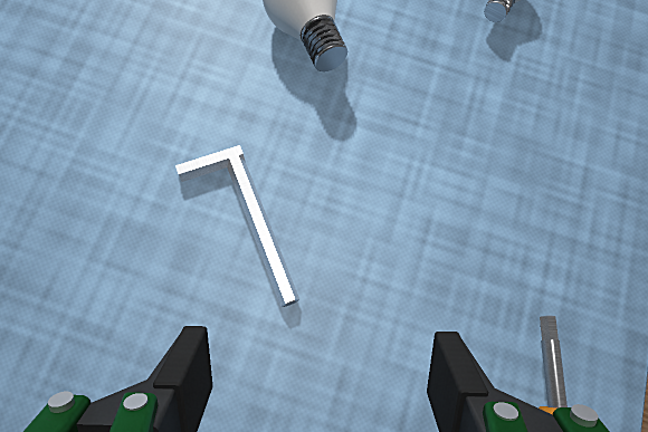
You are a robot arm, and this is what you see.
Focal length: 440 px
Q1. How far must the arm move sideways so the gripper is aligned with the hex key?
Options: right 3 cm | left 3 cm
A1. left 3 cm

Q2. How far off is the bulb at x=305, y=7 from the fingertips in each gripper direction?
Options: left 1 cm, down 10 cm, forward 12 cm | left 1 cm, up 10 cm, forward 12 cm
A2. left 1 cm, up 10 cm, forward 12 cm

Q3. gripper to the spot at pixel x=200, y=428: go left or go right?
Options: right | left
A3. left

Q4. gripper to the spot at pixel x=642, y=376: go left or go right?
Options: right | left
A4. right

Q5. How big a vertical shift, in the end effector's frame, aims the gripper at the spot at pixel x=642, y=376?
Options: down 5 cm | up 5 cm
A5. down 5 cm

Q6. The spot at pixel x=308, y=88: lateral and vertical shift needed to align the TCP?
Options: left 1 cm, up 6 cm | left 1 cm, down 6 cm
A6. left 1 cm, up 6 cm

